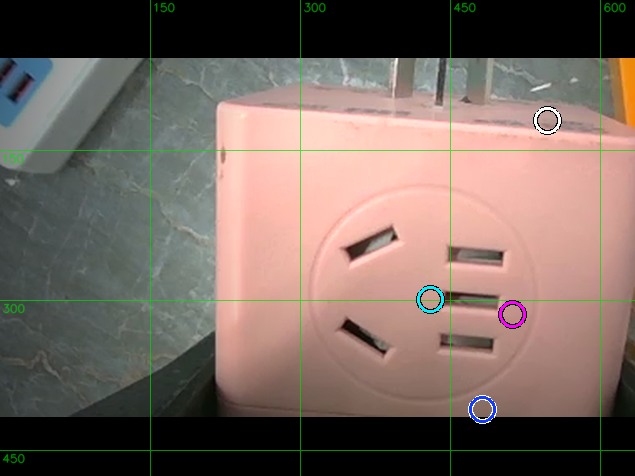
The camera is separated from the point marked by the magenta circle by 10 cm.
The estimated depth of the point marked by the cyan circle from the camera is 10 cm.
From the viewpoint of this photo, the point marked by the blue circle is 10 cm away.
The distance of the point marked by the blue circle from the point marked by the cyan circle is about 2 cm.
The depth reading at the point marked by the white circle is 10 cm.
